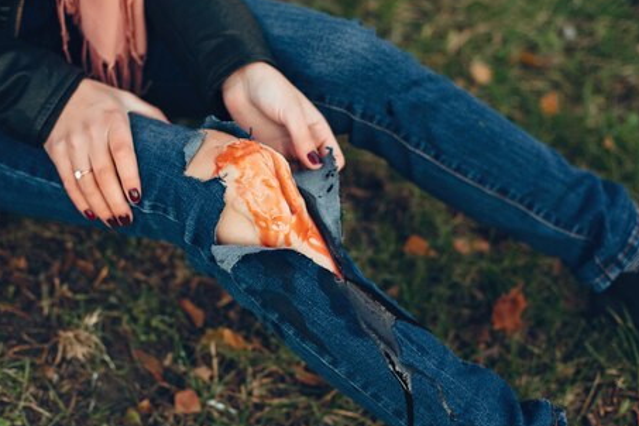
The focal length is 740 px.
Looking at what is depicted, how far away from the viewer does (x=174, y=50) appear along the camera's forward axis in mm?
2069

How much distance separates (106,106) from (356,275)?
731mm

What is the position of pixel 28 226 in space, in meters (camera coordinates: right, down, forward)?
(-0.97, 0.04, 2.42)

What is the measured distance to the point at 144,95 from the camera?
2231 mm

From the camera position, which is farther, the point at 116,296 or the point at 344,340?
the point at 116,296

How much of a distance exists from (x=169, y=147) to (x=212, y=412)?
91 centimetres

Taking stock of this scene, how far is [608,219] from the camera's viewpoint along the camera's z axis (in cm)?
223

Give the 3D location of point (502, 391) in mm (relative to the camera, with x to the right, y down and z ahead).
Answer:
(444, 434, 1813)

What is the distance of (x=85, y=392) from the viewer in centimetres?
217

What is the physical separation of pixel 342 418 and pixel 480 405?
0.64 m

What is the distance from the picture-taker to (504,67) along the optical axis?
3.28m

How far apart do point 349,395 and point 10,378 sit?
1022mm

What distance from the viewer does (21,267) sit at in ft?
7.68

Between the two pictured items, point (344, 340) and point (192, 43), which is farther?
point (192, 43)

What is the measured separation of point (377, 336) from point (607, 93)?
82.4 inches

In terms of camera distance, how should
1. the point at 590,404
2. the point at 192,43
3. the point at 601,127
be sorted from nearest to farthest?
1. the point at 192,43
2. the point at 590,404
3. the point at 601,127

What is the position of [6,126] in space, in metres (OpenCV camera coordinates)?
(-0.77, -0.21, 1.78)

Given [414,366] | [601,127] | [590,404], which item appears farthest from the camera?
[601,127]

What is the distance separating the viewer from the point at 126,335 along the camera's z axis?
2.31 meters

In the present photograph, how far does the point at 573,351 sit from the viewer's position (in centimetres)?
250

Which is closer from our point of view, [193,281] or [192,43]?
[192,43]

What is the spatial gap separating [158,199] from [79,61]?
645 mm

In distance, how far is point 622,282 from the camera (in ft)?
7.58
